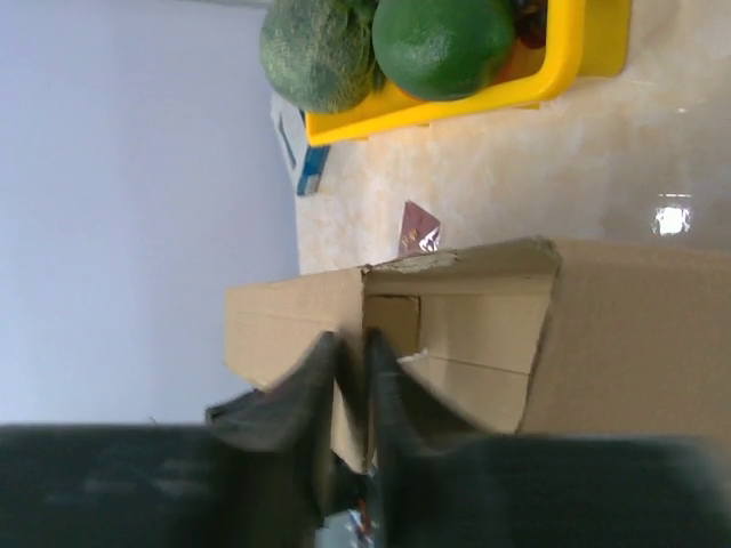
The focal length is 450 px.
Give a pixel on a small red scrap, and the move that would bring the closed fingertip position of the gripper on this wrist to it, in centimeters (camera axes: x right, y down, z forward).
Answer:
(419, 228), offset (5.6, -6.8, 28.6)

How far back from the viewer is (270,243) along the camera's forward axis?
0.865m

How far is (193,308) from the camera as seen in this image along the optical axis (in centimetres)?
82.8

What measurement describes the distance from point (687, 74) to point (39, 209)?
2.713 ft

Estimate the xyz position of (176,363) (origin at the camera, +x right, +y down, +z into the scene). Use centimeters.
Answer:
(-35.3, 16.1, 83.4)

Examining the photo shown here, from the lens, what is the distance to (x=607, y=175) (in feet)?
0.822

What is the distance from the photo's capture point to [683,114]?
0.690 ft

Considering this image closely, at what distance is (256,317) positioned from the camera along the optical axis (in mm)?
265

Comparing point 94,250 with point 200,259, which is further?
point 200,259

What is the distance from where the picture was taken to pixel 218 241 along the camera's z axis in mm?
824

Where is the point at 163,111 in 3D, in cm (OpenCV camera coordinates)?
(-33.8, -28.0, 74.6)

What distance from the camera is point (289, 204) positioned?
34.11 inches

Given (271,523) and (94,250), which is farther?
(94,250)

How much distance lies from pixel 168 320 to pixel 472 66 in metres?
0.745

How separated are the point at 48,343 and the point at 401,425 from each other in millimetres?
856

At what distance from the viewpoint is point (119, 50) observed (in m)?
0.703

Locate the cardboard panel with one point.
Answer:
(468, 331)

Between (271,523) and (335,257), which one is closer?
(271,523)

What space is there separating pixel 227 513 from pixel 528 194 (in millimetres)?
309
